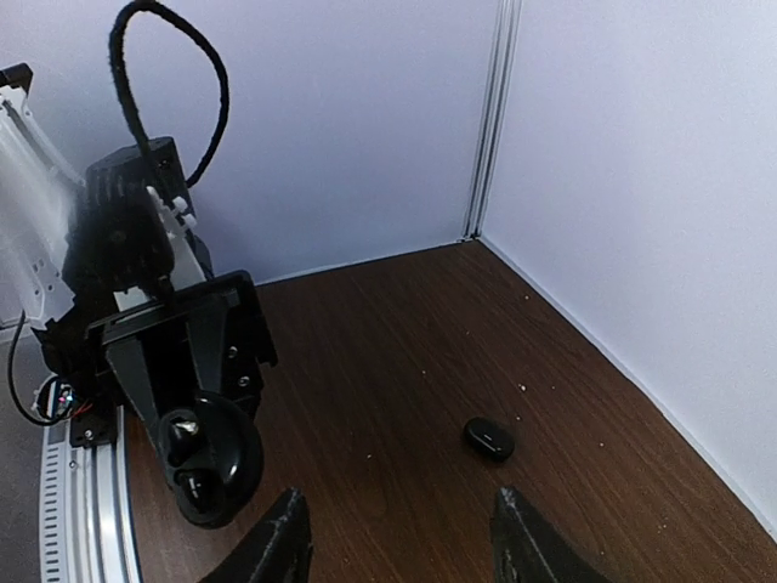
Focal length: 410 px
the charging case at <214, 459> L/R = Left
